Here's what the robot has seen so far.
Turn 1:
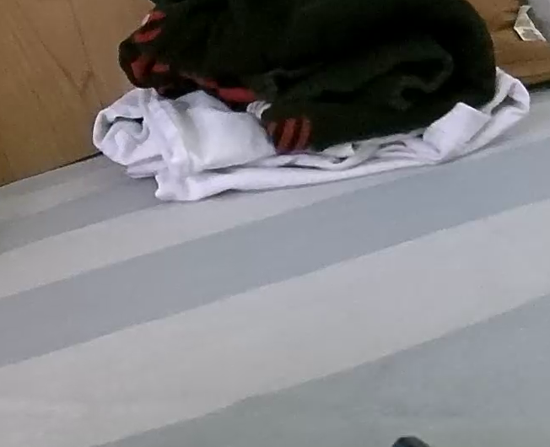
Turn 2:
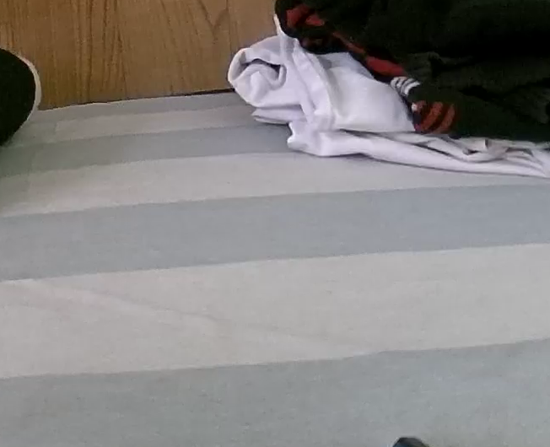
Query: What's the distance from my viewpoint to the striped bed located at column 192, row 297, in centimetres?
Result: 22.0
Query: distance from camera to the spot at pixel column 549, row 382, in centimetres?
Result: 17.6
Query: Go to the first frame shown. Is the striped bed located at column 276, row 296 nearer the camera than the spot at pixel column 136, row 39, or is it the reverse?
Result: striped bed located at column 276, row 296
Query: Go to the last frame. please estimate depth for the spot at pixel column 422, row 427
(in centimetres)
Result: 16.1
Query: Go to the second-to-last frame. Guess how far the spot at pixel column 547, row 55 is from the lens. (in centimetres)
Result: 47.6
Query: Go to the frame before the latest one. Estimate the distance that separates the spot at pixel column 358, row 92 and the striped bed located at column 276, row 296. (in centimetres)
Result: 12.8
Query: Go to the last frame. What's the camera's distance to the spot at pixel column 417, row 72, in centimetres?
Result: 32.1
